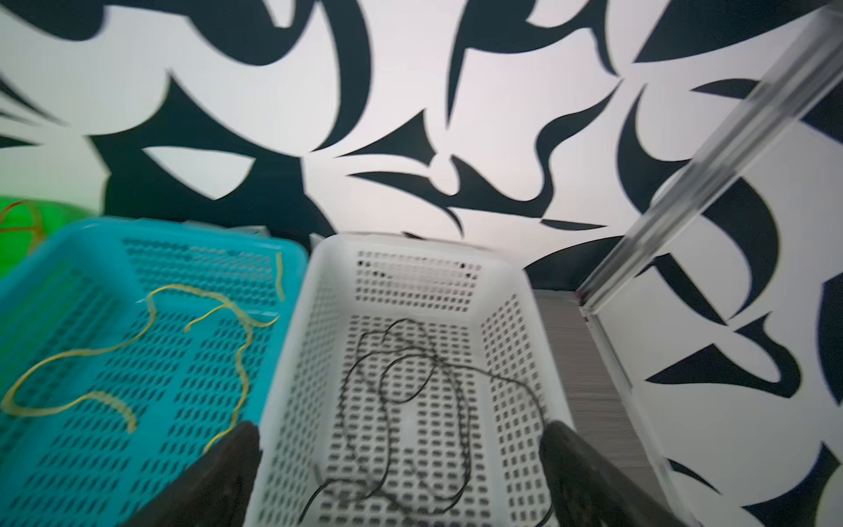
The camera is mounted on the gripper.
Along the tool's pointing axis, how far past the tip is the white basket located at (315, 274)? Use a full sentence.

The forward distance from the fingertips along the gripper's axis to the white basket located at (315, 274) is 0.224m.

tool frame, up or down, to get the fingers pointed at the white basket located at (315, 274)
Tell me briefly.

Move down.

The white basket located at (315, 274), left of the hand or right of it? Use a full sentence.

The white basket located at (315, 274) lies to the gripper's left.

